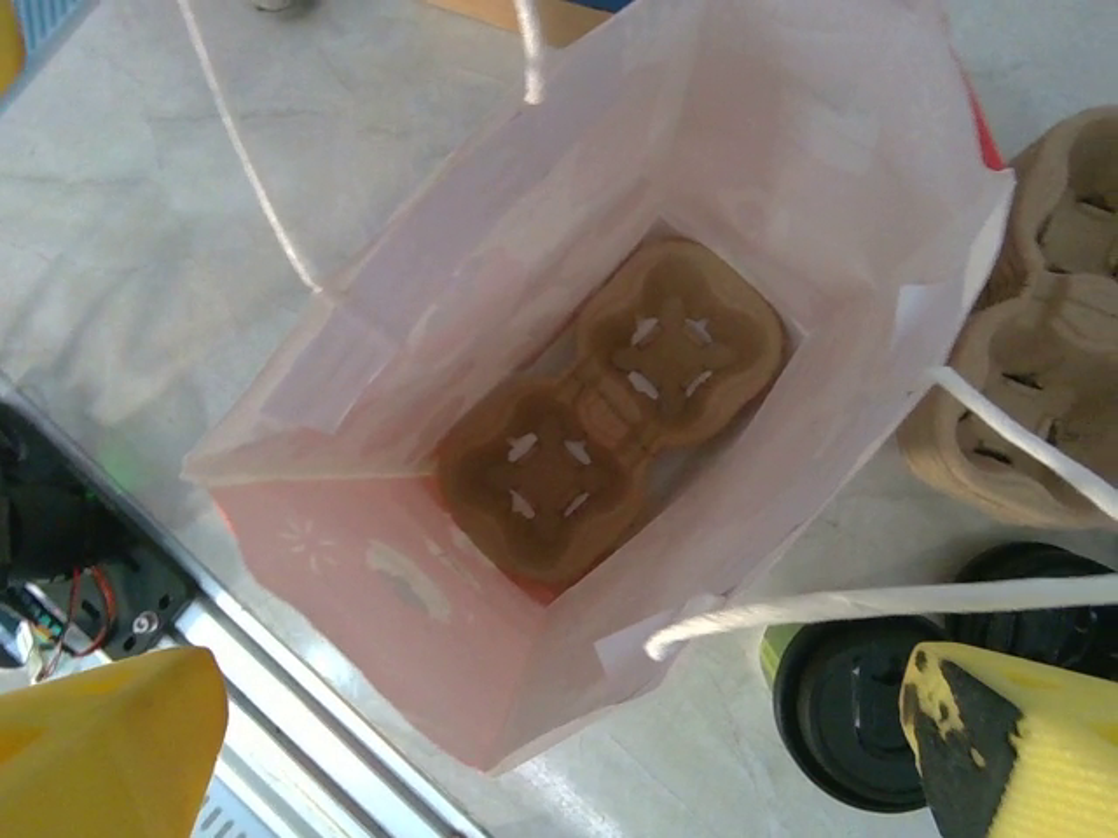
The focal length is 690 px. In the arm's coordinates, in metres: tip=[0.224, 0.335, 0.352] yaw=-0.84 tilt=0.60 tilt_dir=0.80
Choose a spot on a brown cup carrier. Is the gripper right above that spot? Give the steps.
Brown cup carrier: pixel (603, 411)
Going straight down, the gripper lands at: (586, 558)
Error right in the picture ≈ 0.012 m
Error up in the picture ≈ 0.084 m
Picture right, in the arm's axes = (cos(yaw), sin(yaw)) = (cos(-0.84), sin(-0.84)) = (0.667, -0.745)
Picture up, in the arm's axes = (-sin(yaw), cos(yaw)) = (0.745, 0.667)
Move = error right × picture right + error up × picture up = 0.012 × (0.667, -0.745) + 0.084 × (0.745, 0.667) = (0.071, 0.047) m
Target = tip + move = (0.224, 0.335) + (0.071, 0.047) = (0.295, 0.382) m
Length of the move = √(0.071² + 0.047²) = 0.085 m
Lined up (within 0.02 m)? 0.085 ≥ 0.02, so no
